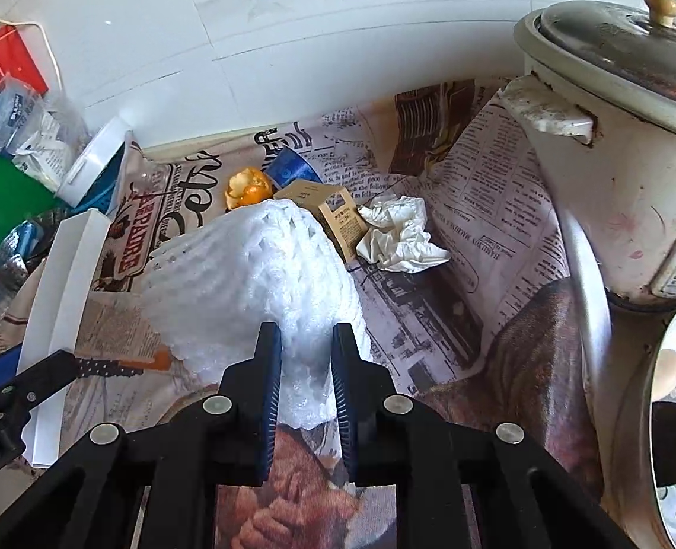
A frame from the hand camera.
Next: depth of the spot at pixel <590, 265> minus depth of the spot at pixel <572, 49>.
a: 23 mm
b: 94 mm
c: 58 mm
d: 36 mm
c
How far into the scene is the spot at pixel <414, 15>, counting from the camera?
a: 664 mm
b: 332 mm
b
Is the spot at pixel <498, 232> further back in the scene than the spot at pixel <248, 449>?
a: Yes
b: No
a
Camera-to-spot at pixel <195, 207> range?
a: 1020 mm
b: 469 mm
b
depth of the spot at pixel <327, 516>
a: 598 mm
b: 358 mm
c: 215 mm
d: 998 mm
c
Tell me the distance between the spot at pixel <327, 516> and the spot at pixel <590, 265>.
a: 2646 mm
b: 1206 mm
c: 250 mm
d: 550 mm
c
